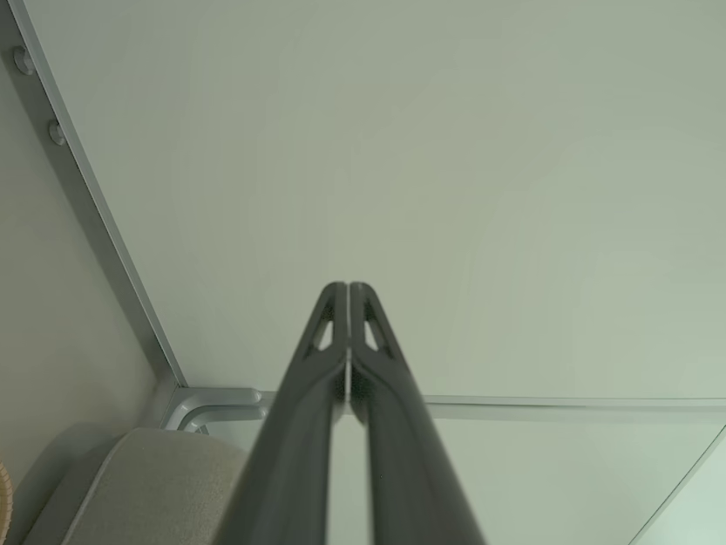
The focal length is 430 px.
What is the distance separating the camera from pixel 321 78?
50.9 centimetres

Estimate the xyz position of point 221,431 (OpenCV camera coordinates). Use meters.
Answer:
(-0.314, 0.355, 0.933)

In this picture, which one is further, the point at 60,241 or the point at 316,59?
the point at 60,241

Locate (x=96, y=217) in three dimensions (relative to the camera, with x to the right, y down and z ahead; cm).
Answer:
(-46.1, -9.6, 70.5)

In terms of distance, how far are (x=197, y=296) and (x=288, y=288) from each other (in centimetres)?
16.3

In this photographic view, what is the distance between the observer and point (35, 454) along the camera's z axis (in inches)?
22.21

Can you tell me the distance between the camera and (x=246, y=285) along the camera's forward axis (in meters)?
0.701

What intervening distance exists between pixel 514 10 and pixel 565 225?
282mm

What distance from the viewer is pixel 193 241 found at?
2.144 feet

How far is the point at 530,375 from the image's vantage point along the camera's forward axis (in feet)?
2.569

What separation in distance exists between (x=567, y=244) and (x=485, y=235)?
114 mm

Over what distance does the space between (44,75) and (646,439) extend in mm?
1162

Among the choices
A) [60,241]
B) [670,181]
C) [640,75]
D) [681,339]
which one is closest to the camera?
[640,75]

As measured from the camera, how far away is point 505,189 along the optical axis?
57.6cm

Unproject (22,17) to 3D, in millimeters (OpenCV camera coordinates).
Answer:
(-412, -310, 472)

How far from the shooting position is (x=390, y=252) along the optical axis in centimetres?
65.1

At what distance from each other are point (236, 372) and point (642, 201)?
2.392ft

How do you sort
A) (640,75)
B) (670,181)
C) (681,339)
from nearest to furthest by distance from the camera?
(640,75) → (670,181) → (681,339)

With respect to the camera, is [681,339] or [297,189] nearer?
[297,189]

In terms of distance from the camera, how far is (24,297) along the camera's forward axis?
55.3cm

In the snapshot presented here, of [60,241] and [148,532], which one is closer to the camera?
[148,532]

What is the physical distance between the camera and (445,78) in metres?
0.502

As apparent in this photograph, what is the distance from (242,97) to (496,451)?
81.0 centimetres
